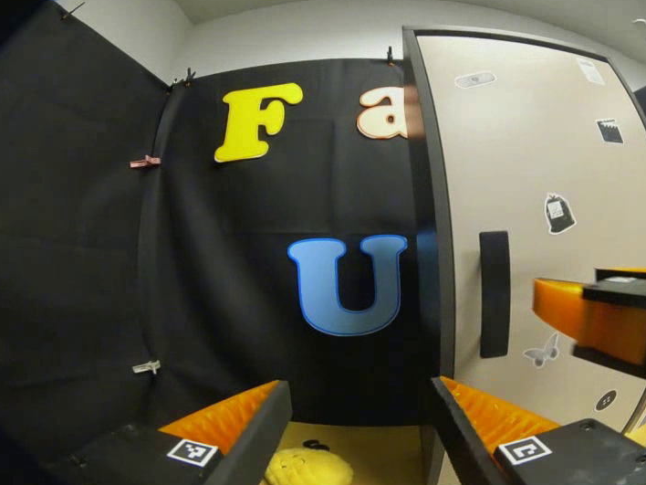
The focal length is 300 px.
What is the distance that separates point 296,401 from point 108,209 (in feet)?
2.714

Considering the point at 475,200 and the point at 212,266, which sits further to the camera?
the point at 212,266

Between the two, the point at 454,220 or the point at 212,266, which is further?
the point at 212,266

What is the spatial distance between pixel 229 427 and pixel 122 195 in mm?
888

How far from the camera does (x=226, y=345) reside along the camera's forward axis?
2.553ft

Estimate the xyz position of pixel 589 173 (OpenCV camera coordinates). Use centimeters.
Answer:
(32.9, -10.1, 24.1)

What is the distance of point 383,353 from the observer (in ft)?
2.327

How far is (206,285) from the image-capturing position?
2.616ft

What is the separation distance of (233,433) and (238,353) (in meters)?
0.770

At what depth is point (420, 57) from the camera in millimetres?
315

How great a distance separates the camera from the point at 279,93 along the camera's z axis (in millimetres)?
848

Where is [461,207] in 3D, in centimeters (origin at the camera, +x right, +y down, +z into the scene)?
(15.0, -4.4, 29.1)

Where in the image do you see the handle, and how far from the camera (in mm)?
[494,295], 254 mm

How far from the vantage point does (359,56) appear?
2.815ft

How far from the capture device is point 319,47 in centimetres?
88.4

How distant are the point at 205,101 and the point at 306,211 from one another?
2.038 feet

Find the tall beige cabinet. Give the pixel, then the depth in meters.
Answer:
(560, 186), 0.255 meters

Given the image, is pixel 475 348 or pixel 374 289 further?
pixel 374 289

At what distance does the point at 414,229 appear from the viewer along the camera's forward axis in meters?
0.733
